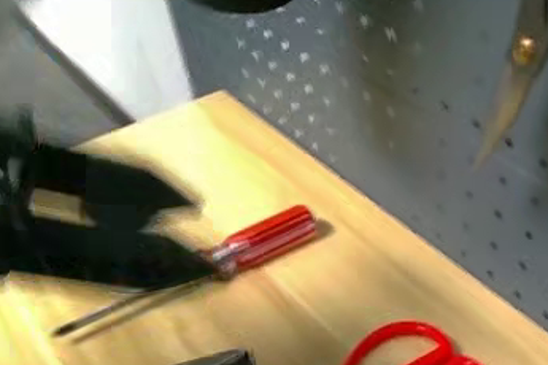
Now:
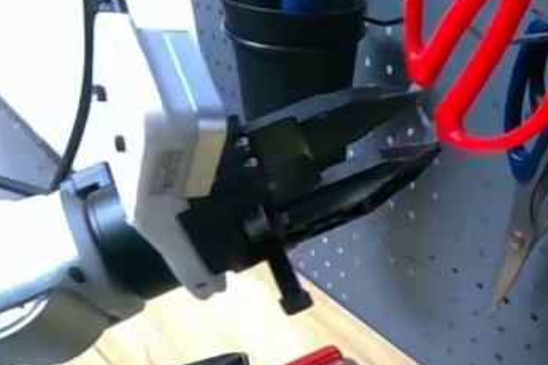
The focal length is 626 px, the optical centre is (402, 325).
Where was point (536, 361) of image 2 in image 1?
[544, 218]
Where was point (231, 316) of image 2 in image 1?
[184, 173]
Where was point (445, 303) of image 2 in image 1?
[434, 150]
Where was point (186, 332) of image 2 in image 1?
hidden
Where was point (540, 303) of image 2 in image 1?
out of view
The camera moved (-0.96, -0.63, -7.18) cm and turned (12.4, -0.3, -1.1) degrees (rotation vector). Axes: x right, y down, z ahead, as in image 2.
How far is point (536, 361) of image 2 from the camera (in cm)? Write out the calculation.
In image 1: (544, 218)
Lens distortion: small
Corrected for the turn = (544, 218) rotated by (-12.4, 0.3, 1.1) degrees = (546, 357)
Disparity in x = 546 - 536 = 10 px
Pixels from centre = 546 - 402 = 144 px
Depth = (focal length * move right - pixels from centre * move ahead) / disparity = (626 * (-0.96) - 144 * (-7.18)) / 10 = (-600.96 - (-1033.92)) / 10 = 432.96 / 10 = 43.3 cm
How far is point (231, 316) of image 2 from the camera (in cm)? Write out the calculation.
In image 1: (184, 173)
Lens distortion: small
Corrected for the turn = (184, 173) rotated by (-12.4, 0.3, 1.1) degrees = (195, 308)
Disparity in x = 195 - 231 = -36 px
Pixels from centre = 195 - 402 = -207 px
Depth = (focal length * move right - pixels from centre * move ahead) / disparity = (626 * (-0.96) - (-207) * (-7.18)) / (-36) = (-600.96 - 1486.26) / (-36) = -2087.22 / (-36) = 58.0 cm
